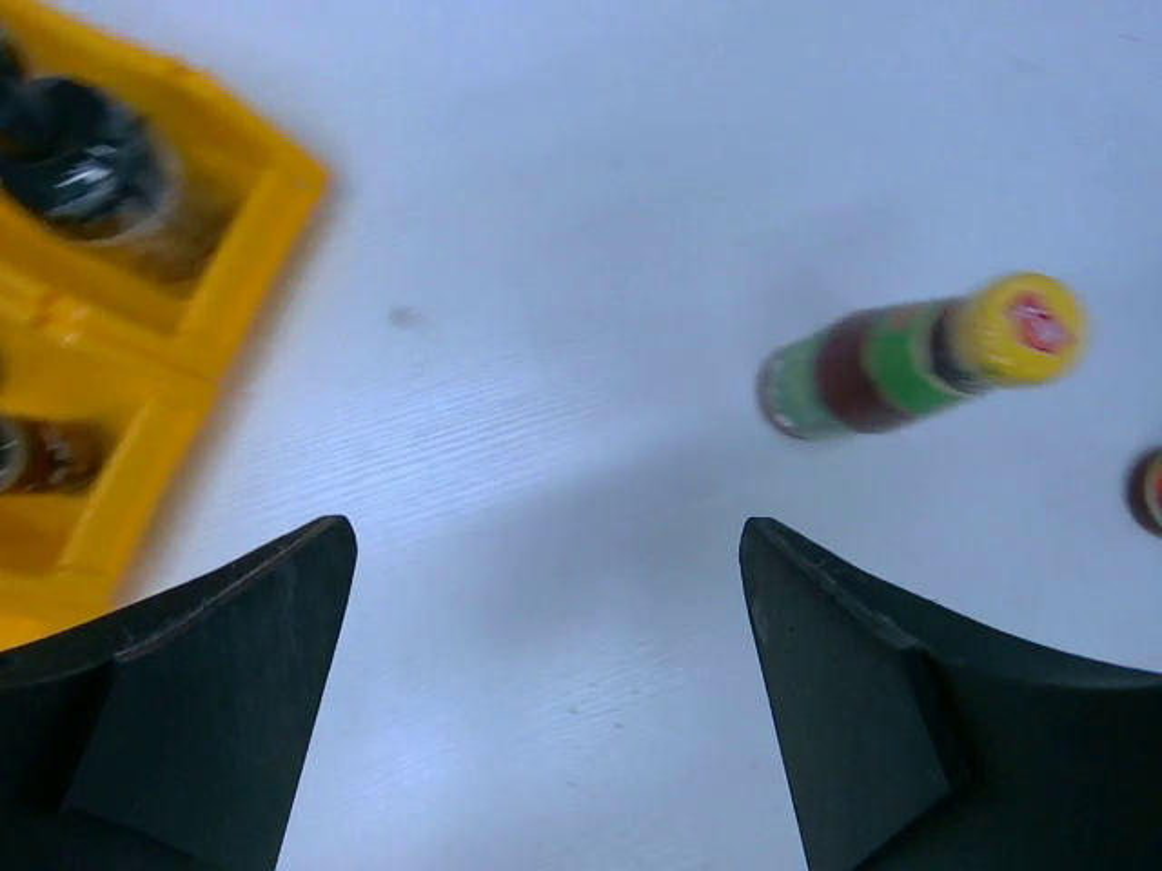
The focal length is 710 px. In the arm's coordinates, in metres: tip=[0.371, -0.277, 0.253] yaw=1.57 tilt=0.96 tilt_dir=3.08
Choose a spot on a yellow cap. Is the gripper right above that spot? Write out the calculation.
Yellow cap: at (1019, 327)
Going straight down, the gripper lands at: (530, 509)
Gap right in the image ≈ 0.135 m
Gap up in the image ≈ 0.054 m
Image right, in the arm's axes = (cos(yaw), sin(yaw)) = (cos(1.57), sin(1.57)) = (0.001, 1.000)
Image up, in the arm's axes = (-sin(yaw), cos(yaw)) = (-1.000, 0.001)
Move = gap right × image right + gap up × image up = 0.135 × (0.001, 1.000) + 0.054 × (-1.000, 0.001) = (-0.054, 0.135) m
Target = tip + move = (0.371, -0.277) + (-0.054, 0.135) = (0.317, -0.142) m
Distance to move = √((-0.054)² + 0.135²) = 0.145 m
Lined up (within 0.02 m)? 0.145 ≥ 0.02, so no
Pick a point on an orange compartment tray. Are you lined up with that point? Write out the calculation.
Orange compartment tray: at (102, 345)
Going straight down, the gripper lands at: (530, 509)
Gap right in the image ≈ -0.186 m
Gap up in the image ≈ 0.071 m
Image right, in the arm's axes = (cos(yaw), sin(yaw)) = (cos(1.57), sin(1.57)) = (0.001, 1.000)
Image up, in the arm's axes = (-sin(yaw), cos(yaw)) = (-1.000, 0.001)
Move = gap right × image right + gap up × image up = -0.186 × (0.001, 1.000) + 0.071 × (-1.000, 0.001) = (-0.071, -0.186) m
Target = tip + move = (0.371, -0.277) + (-0.071, -0.186) = (0.300, -0.463) m
Distance to move = √((-0.071)² + (-0.186)²) = 0.199 m
Lined up (within 0.02 m)? 0.199 ≥ 0.02, so no
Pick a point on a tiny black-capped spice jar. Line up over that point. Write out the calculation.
Tiny black-capped spice jar: at (46, 454)
Going straight down, the gripper lands at: (530, 509)
Gap right in the image ≈ -0.223 m
Gap up in the image ≈ 0.025 m
Image right, in the arm's axes = (cos(yaw), sin(yaw)) = (cos(1.57), sin(1.57)) = (0.001, 1.000)
Image up, in the arm's axes = (-sin(yaw), cos(yaw)) = (-1.000, 0.001)
Move = gap right × image right + gap up × image up = -0.223 × (0.001, 1.000) + 0.025 × (-1.000, 0.001) = (-0.025, -0.223) m
Target = tip + move = (0.371, -0.277) + (-0.025, -0.223) = (0.346, -0.500) m
Distance to move = √((-0.025)² + (-0.223)²) = 0.224 m
Lined up before the move (within 0.02 m)? 0.224 ≥ 0.02, so no
